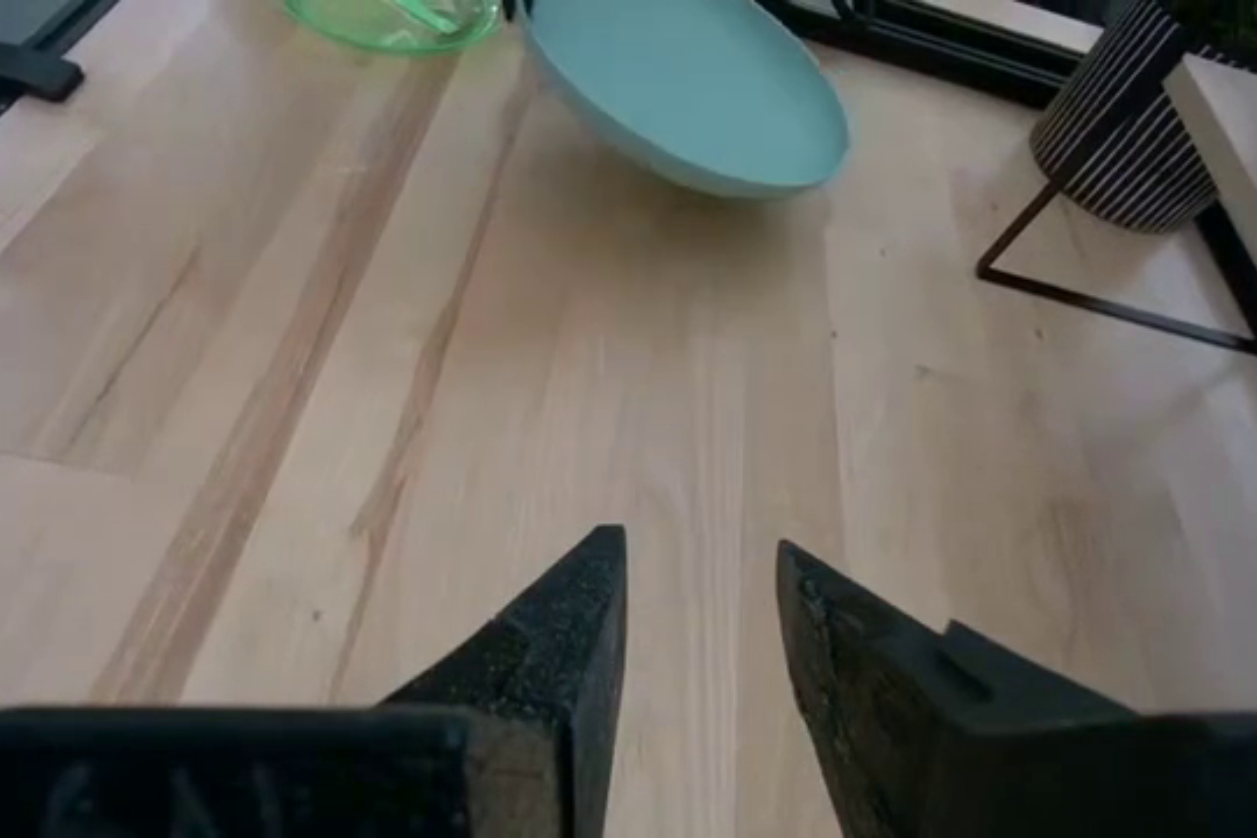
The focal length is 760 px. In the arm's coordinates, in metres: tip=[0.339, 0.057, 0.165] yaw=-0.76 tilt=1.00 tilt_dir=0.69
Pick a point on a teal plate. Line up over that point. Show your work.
Teal plate: at (699, 89)
Going straight down, the gripper lands at: (557, 783)
Gap right in the image ~ 0.062 m
Gap up in the image ~ 0.380 m
Image right, in the arm's axes = (cos(yaw), sin(yaw)) = (cos(-0.76), sin(-0.76)) = (0.725, -0.689)
Image up, in the arm's axes = (-sin(yaw), cos(yaw)) = (0.689, 0.725)
Move = gap right * image right + gap up * image up = 0.062 * (0.725, -0.689) + 0.380 * (0.689, 0.725) = (0.307, 0.233) m
Goal = tip + move = (0.339, 0.057) + (0.307, 0.233) = (0.646, 0.290) m
Length of the move = sqrt(0.307**2 + 0.233**2) = 0.385 m
Already lined up (within 0.02 m)? 0.385 >= 0.02, so no
